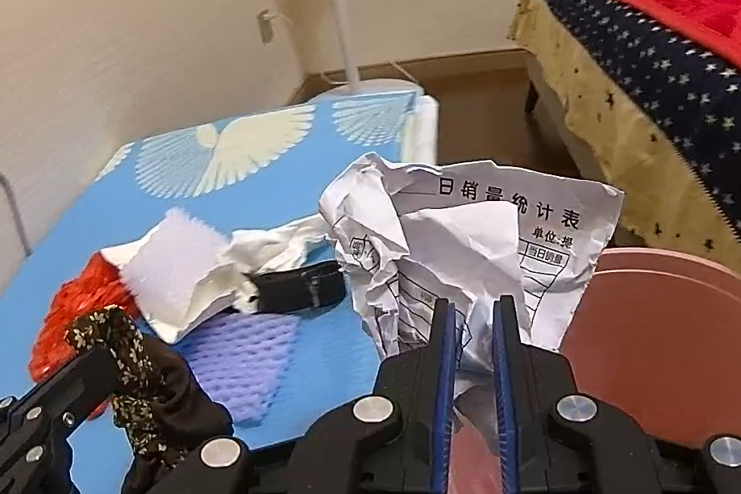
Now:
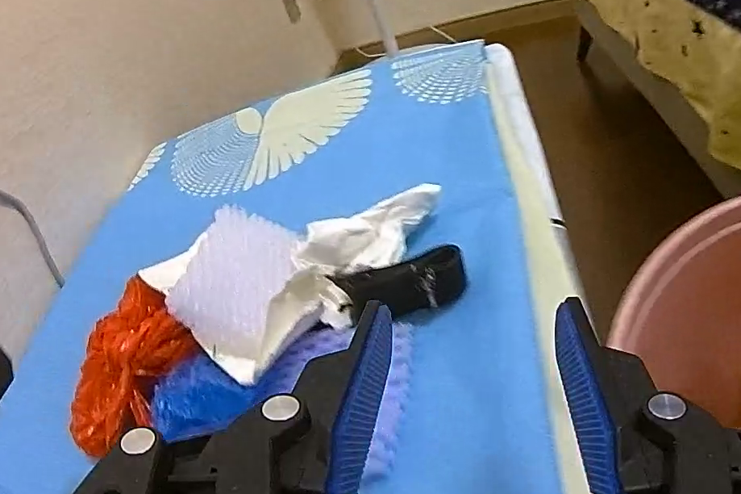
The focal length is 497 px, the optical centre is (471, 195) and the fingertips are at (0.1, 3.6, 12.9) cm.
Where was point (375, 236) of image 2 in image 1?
[284, 248]
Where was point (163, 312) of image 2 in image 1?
[116, 283]
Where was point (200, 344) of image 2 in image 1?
[140, 310]
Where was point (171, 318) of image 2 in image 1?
[122, 287]
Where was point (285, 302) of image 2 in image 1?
[206, 286]
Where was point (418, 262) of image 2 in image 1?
[308, 270]
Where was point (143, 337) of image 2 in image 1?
[98, 300]
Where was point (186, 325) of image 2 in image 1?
[132, 294]
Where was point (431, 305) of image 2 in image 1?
[315, 304]
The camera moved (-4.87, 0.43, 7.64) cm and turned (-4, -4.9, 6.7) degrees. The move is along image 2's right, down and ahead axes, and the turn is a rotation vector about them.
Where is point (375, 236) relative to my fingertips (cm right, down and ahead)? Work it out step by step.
Same point in image 1: (284, 248)
Lens distortion: too large to triangulate
Depth by eye ≈ 28.9 cm
Right of the camera = (x − centre x) × depth ÷ focal length = (375 − 471) × 28.9 ÷ 497 = -5.6 cm
Down from the camera = (y − centre y) × depth ÷ focal length = (236 − 195) × 28.9 ÷ 497 = 2.4 cm
From the fingertips = (right, down, depth) − fingertips = (-5.6, 2.4, 28.9) − (0.1, 3.6, 12.9) = (-5.7, -1.2, 16.0) cm
Would the fingertips close on that exact spot? no
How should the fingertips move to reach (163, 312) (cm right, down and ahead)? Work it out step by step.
Same point in image 1: (116, 283)
Lens distortion: too large to triangulate
Depth by eye ≈ 23.2 cm
Right of the camera ≈ -17.1 cm
Down from the camera ≈ 6.5 cm
From the fingertips = (right, down, depth) − fingertips = (-17.1, 6.5, 23.2) − (0.1, 3.6, 12.9) = (-17.2, 2.9, 10.3) cm
Would the fingertips close on that exact spot? no
